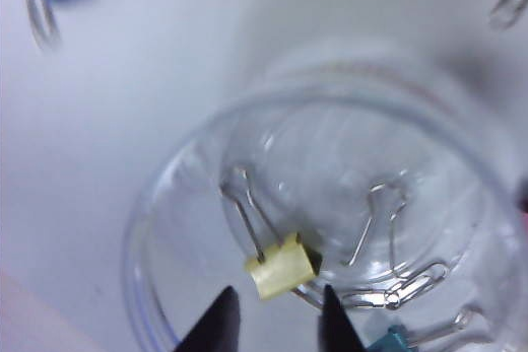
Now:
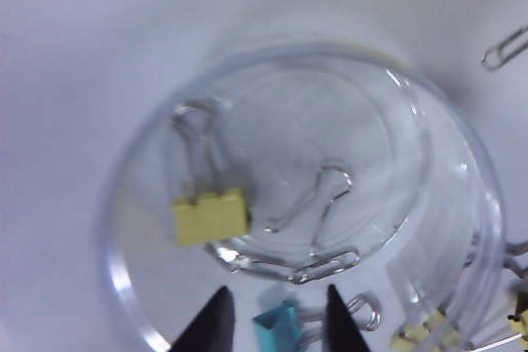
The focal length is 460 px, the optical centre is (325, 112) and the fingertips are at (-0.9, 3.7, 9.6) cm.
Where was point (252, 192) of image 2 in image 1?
[314, 232]
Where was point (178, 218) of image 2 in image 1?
[254, 276]
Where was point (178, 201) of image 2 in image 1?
[249, 260]
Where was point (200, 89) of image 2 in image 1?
[229, 153]
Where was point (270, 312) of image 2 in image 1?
[378, 342]
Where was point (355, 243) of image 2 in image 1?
[439, 253]
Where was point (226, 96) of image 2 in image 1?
[256, 151]
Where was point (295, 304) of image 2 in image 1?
[401, 330]
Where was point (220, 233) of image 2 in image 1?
[296, 280]
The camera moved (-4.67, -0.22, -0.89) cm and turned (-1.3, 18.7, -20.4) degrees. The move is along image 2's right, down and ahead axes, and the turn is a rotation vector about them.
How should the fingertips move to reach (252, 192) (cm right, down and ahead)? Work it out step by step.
Same point in image 1: (314, 232)
Lens distortion: small
Corrected for the turn = (314, 232) rotated by (1.3, -18.7, 20.4) degrees = (117, 190)
Disparity in x = 117 − 252 = -135 px
Pixels from centre = 117 − 325 = -208 px
Depth = (focal length × move right − pixels from centre × move ahead) / disparity = (460 × (-4.67) − (-208) × (-0.89)) / (-135) = (-2148.2 − 185.12) / (-135) = -2333.32 / (-135) = 17.3 cm
Right of the camera = (x − centre x) × depth / focal length = (252 − 325) × 17.3 / 460 = -2.7 cm
Down from the camera = (y − centre y) × depth / focal length = (192 − 112) × 17.3 / 460 = 3.0 cm
Offset = (right, down, depth) − fingertips = (-2.7, 3.0, 17.3) − (-0.9, 3.7, 9.6) = (-1.8, -0.7, 7.7) cm
Would the fingertips close on that exact spot? no
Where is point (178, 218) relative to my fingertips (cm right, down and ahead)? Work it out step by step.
Same point in image 1: (254, 276)
Lens distortion: small
Corrected for the turn = (254, 276) rotated by (1.3, -18.7, 20.4) degrees = (29, 218)
Disparity in x = 29 − 178 = -149 px
Pixels from centre = 29 − 325 = -296 px
Depth = (focal length × move right − pixels from centre × move ahead) / disparity = (460 × (-4.67) − (-296) × (-0.89)) / (-149) = (-2148.2 − 263.44) / (-149) = -2411.64 / (-149) = 16.2 cm
Right of the camera = (x − centre x) × depth / focal length = (178 − 325) × 16.2 / 460 = -5.2 cm
Down from the camera = (y − centre y) × depth / focal length = (218 − 112) × 16.2 / 460 = 3.7 cm
Offset = (right, down, depth) − fingertips = (-5.2, 3.7, 16.2) − (-0.9, 3.7, 9.6) = (-4.3, 0.0, 6.6) cm
Would the fingertips close on that exact spot? no
